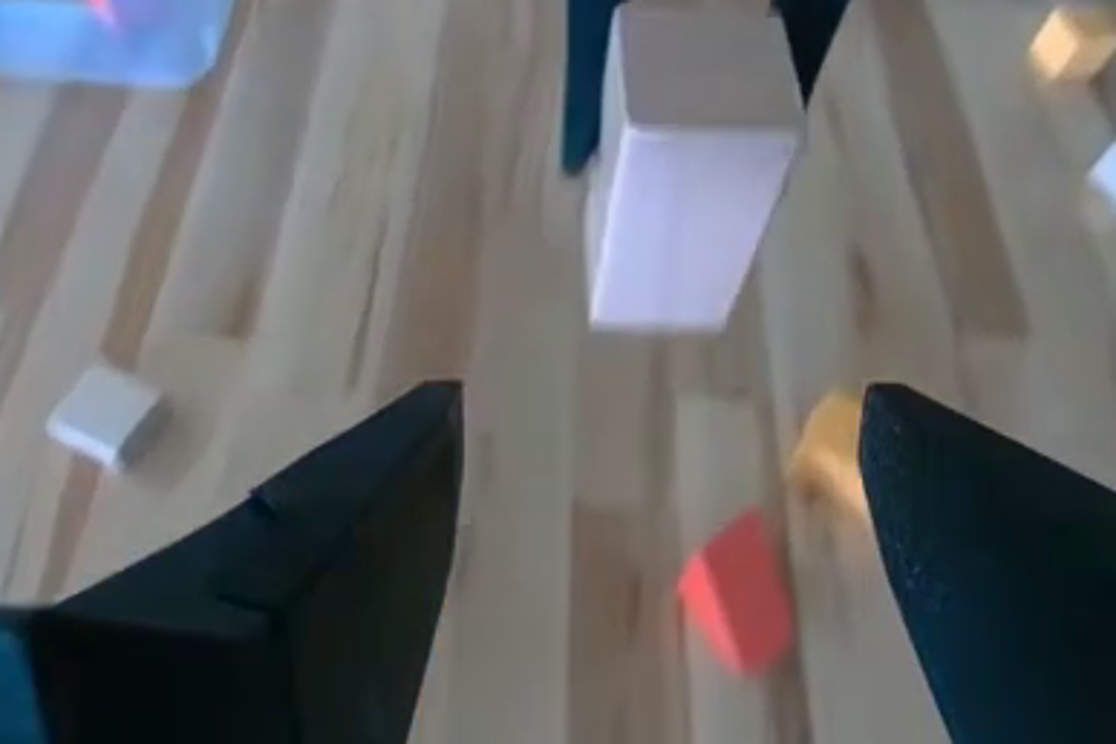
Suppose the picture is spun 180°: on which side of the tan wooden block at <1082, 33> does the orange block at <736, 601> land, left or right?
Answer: right
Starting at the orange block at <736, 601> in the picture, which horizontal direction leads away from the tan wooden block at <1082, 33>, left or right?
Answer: left
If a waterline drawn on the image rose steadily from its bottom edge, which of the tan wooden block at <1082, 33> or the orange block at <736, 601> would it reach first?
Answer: the orange block
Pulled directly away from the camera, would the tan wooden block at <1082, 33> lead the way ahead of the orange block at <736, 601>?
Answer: yes
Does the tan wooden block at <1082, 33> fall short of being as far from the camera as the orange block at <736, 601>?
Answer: no
